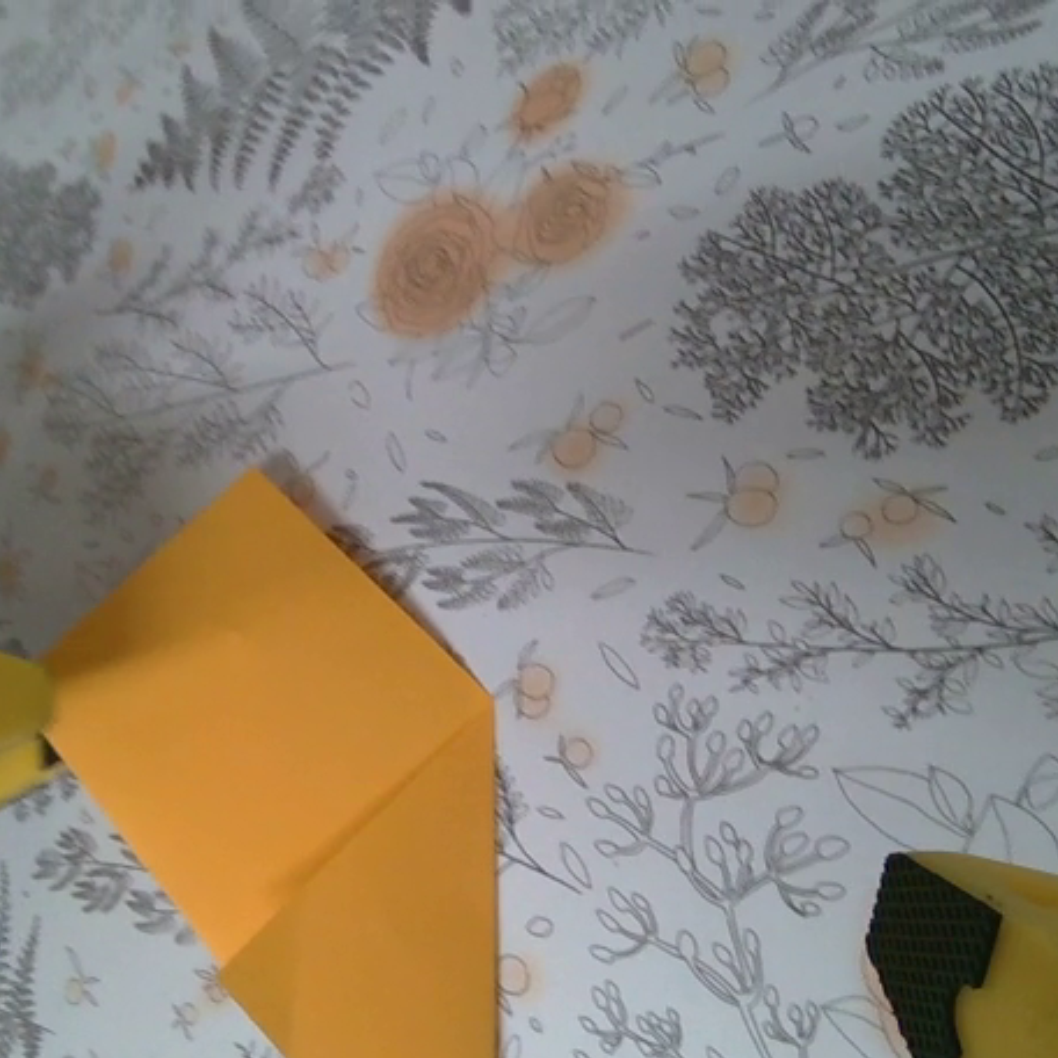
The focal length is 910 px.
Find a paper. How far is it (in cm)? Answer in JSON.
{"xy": [284, 743], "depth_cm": 24.2}
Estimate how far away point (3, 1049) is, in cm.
30.4
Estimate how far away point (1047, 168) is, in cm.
18.6
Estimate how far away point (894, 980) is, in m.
0.09
